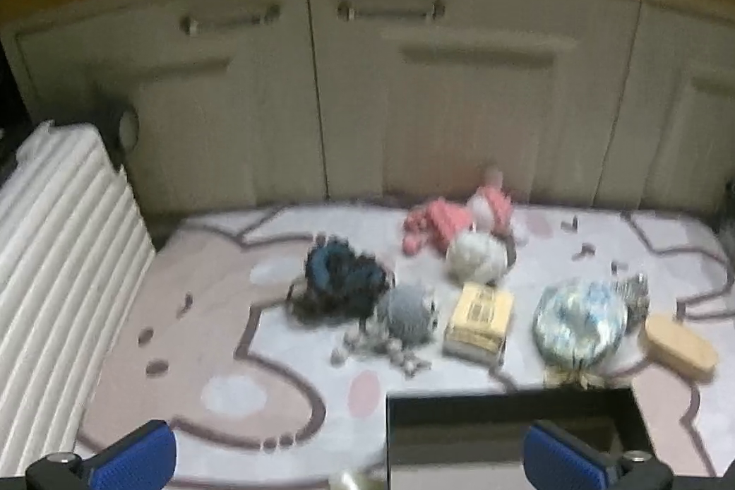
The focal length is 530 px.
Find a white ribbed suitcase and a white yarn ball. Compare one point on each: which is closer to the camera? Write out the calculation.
White ribbed suitcase: at (10, 321), depth ≈ 36.1 cm
White yarn ball: at (477, 257), depth ≈ 51.9 cm
Depths: 36.1 < 51.9
Closer: white ribbed suitcase
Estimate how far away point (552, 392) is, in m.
0.376
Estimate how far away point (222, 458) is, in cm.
42.2
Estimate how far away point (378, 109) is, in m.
0.555
